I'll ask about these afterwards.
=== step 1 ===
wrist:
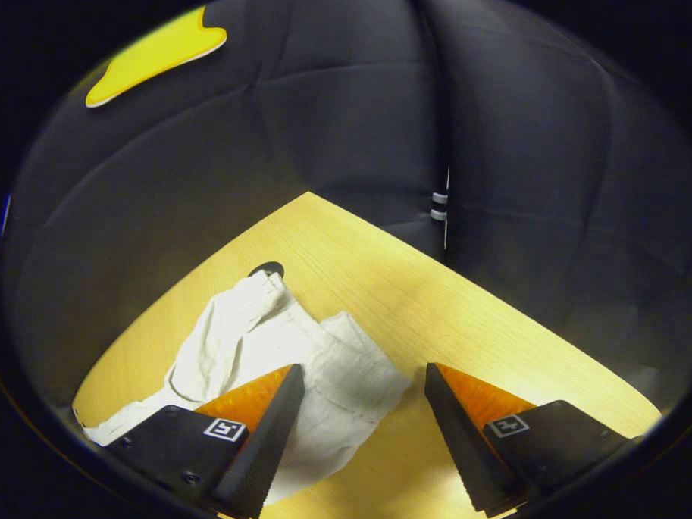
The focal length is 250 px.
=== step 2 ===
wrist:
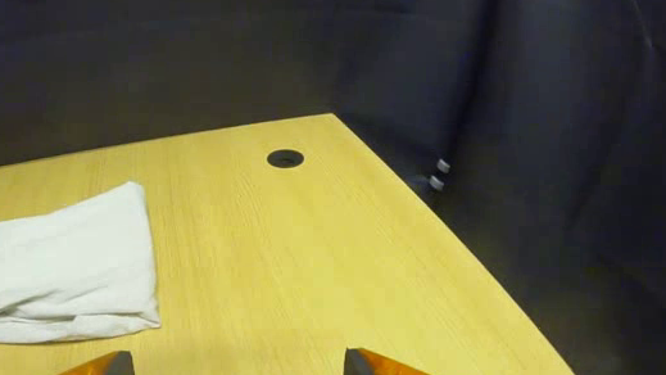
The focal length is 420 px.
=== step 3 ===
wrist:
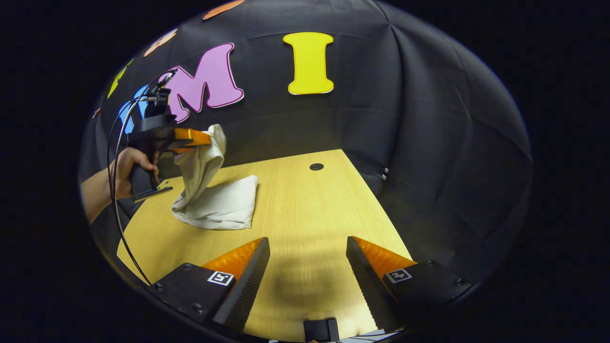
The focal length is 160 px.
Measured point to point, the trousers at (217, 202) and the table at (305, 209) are 27.9 cm apart.
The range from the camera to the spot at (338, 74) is 41.4 cm.
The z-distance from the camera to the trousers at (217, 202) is 41.6 cm.
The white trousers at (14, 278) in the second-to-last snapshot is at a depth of 31.6 cm.
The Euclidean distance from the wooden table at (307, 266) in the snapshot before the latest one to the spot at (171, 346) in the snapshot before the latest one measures 17.1 cm.
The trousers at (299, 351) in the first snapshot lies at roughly 16.7 cm from the camera.
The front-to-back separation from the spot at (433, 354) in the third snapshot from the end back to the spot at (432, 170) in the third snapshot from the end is 24.2 cm.
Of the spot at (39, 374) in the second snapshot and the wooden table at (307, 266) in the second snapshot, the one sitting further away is the wooden table at (307, 266) in the second snapshot.
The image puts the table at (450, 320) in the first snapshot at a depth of 17.2 cm.
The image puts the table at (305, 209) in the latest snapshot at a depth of 39.9 cm.
